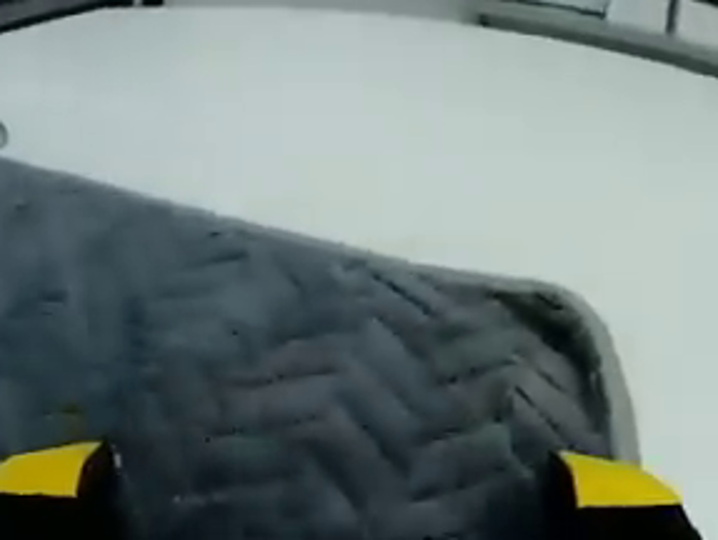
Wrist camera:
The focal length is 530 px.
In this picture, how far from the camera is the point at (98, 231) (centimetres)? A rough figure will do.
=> 20cm.
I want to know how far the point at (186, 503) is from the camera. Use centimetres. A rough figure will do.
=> 11cm.
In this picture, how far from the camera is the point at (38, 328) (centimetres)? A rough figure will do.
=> 15cm.
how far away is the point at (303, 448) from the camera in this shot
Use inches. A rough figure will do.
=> 5in.
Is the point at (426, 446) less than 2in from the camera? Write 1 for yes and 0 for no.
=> 0
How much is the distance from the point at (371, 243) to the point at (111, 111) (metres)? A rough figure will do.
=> 0.26m.
